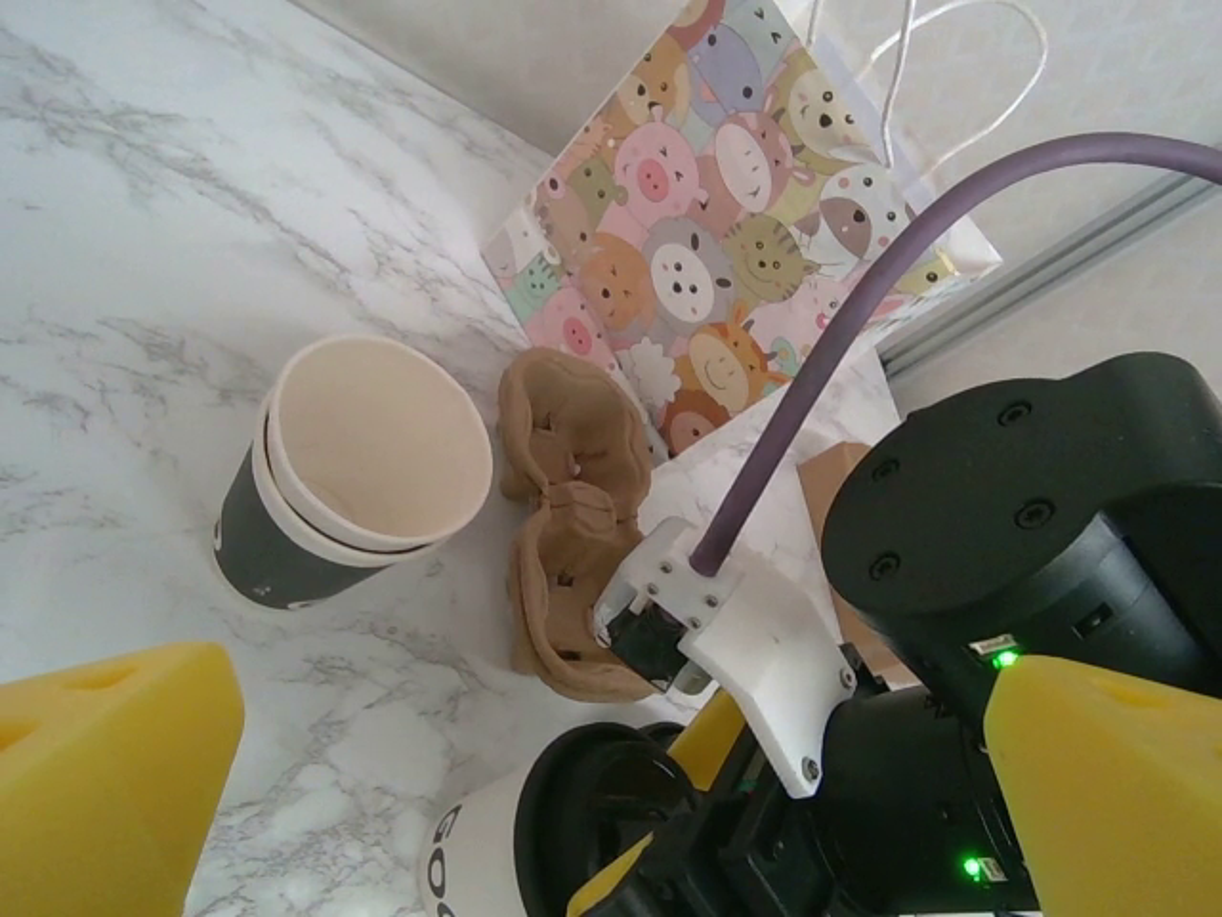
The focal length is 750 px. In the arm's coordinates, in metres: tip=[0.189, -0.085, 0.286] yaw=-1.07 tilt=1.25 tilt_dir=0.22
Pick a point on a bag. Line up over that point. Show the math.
Bag: at (690, 247)
Going straight down, the gripper lands at: (128, 877)
Offset right in the image ≈ 0.156 m
Offset up in the image ≈ 0.331 m
Image right, in the arm's axes = (cos(yaw), sin(yaw)) = (cos(-1.07), sin(-1.07)) = (0.480, -0.877)
Image up, in the arm's axes = (-sin(yaw), cos(yaw)) = (0.877, 0.480)
Move = offset right × image right + offset up × image up = 0.156 × (0.480, -0.877) + 0.331 × (0.877, 0.480) = (0.365, 0.022) m
Target = tip + move = (0.189, -0.085) + (0.365, 0.022) = (0.554, -0.063) m
Distance to move = √(0.365² + 0.022²) = 0.366 m
Lined up to begin with (within 0.02 m)? 0.366 ≥ 0.02, so no
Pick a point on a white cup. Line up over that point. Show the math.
White cup: at (379, 449)
Going straight down, the gripper lands at: (128, 877)
Offset right in the image ≈ 0.029 m
Offset up in the image ≈ 0.165 m
Image right, in the arm's axes = (cos(yaw), sin(yaw)) = (cos(-1.07), sin(-1.07)) = (0.480, -0.877)
Image up, in the arm's axes = (-sin(yaw), cos(yaw)) = (0.877, 0.480)
Move = offset right × image right + offset up × image up = 0.029 × (0.480, -0.877) + 0.165 × (0.877, 0.480) = (0.159, 0.054) m
Target = tip + move = (0.189, -0.085) + (0.159, 0.054) = (0.348, -0.031) m
Distance to move = √(0.159² + 0.054²) = 0.168 m
Lined up to begin with (within 0.02 m)? 0.168 ≥ 0.02, so no
